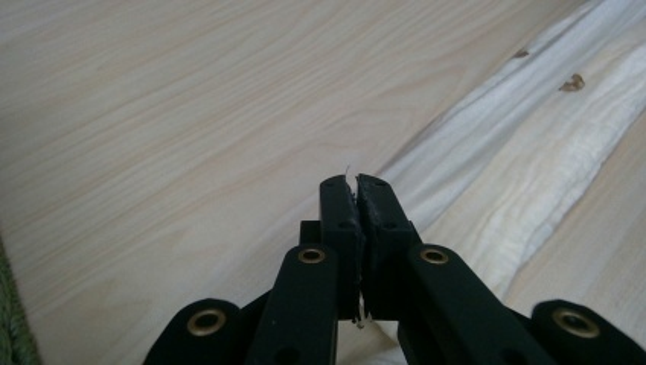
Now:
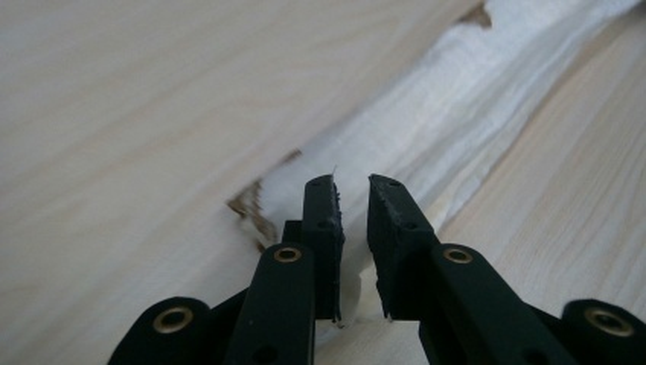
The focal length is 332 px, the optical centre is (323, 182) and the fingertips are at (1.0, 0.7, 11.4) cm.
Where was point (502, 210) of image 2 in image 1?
[577, 258]
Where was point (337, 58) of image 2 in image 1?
[407, 104]
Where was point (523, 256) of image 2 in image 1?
[603, 307]
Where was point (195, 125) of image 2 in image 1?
[280, 163]
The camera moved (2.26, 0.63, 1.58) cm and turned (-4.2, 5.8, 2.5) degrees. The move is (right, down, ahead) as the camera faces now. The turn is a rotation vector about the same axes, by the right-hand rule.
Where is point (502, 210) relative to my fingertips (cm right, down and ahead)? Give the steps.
Match in image 1: (577, 258)
Lens distortion: small, but the parallax is too slight for a reliable depth
Depth ≈ 15.7 cm
Right of the camera = (x - centre x) * depth / focal length = (502 - 323) * 15.7 / 332 = 8.5 cm
Down from the camera = (y - centre y) * depth / focal length = (210 - 182) * 15.7 / 332 = 1.3 cm
Offset = (right, down, depth) - fingertips = (8.5, 1.3, 15.7) - (1.0, 0.7, 11.4) = (7.5, 0.6, 4.3) cm
If I closed now, would that point be between the fingertips? no
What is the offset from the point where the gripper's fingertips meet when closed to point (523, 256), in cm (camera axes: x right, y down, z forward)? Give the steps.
Match in image 1: (603, 307)
Lens distortion: small
Without the rotation = (603, 307) rotated by (4.2, -5.8, -2.5) degrees = (549, 261)
Disparity in x = 549 - 523 = 26 px
Pixels from centre = 549 - 323 = 226 px
Depth = (focal length * move right - pixels from centre * move ahead) / disparity = (332 * 2.26 - 226 * 1.58) / 26 = (750.32 - 357.08) / 26 = 393.24 / 26 = 15.1 cm
Right of the camera = (x - centre x) * depth / focal length = (523 - 323) * 15.1 / 332 = 9.1 cm
Down from the camera = (y - centre y) * depth / focal length = (256 - 182) * 15.1 / 332 = 3.4 cm
Offset = (right, down, depth) - fingertips = (9.1, 3.4, 15.1) - (1.0, 0.7, 11.4) = (8.1, 2.7, 3.7) cm
If I closed now, would that point be between the fingertips? no
